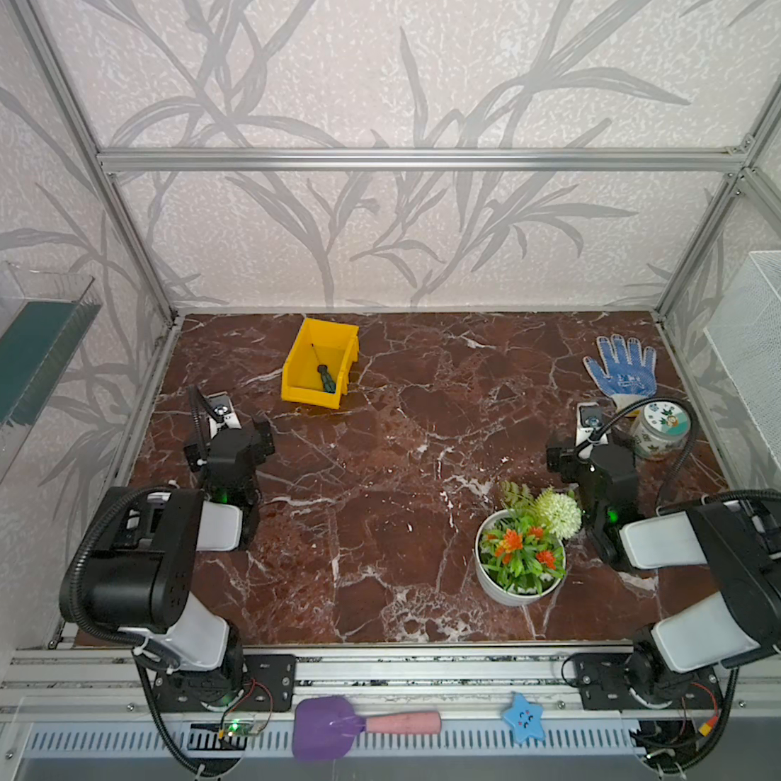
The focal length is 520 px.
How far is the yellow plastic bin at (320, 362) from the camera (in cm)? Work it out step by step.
Edges: (312, 404), (328, 321)
Real span ≈ 18.4 cm
Span in pixels = √((328 − 312)² + (404 − 321)²) = 85 px
Distance from the camera = focal length × real span / span in pixels = 520 × 18.4 / 85 = 112.6 cm
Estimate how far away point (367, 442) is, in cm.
102.0
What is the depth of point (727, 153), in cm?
95.7
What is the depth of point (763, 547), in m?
0.52
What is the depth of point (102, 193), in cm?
98.9
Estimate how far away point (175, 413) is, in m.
1.06
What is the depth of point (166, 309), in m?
1.24
